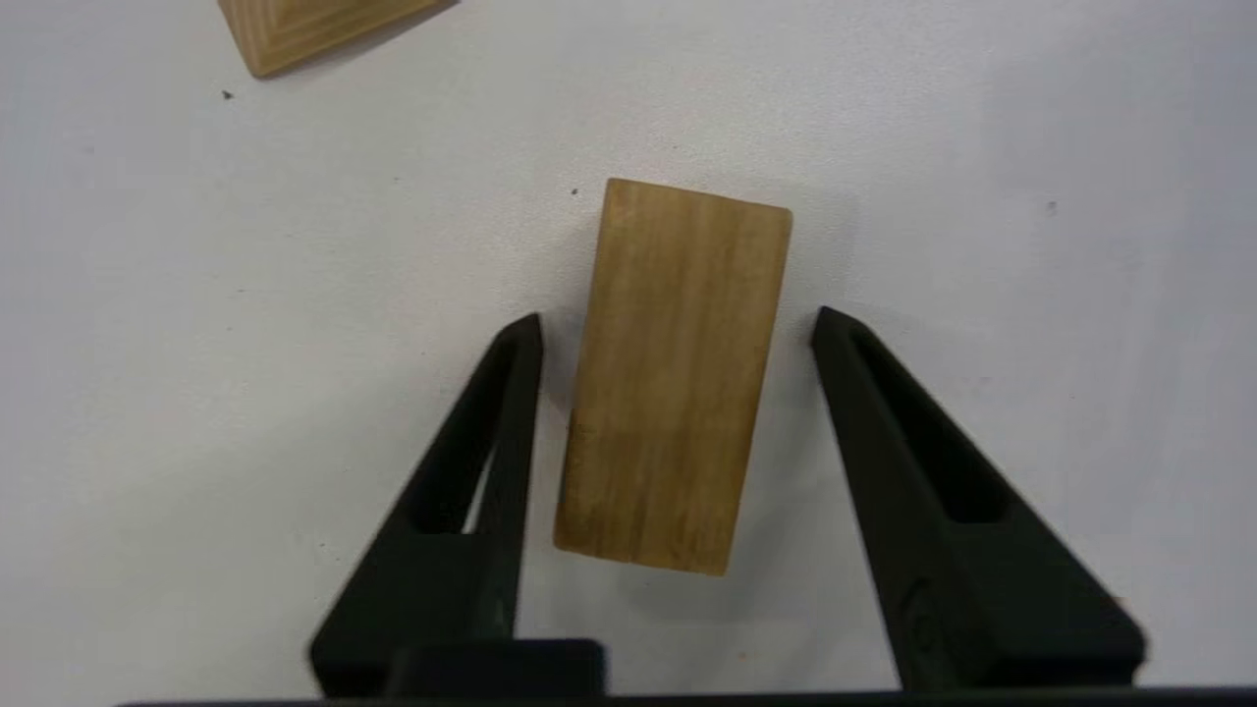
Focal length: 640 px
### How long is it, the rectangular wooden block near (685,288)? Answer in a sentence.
The longest measurement of the rectangular wooden block near (685,288) is around 6.4 centimetres.

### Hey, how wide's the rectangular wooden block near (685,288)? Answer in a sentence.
A grasp on the rectangular wooden block near (685,288) requires a jaw opening of about 3.1 centimetres.

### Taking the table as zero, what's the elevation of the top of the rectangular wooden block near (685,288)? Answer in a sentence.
Measured up from the table, the highest point of the rectangular wooden block near (685,288) is at 1.6 centimetres.

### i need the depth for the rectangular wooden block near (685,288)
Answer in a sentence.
The range from the camera to the rectangular wooden block near (685,288) is 10.6 centimetres.

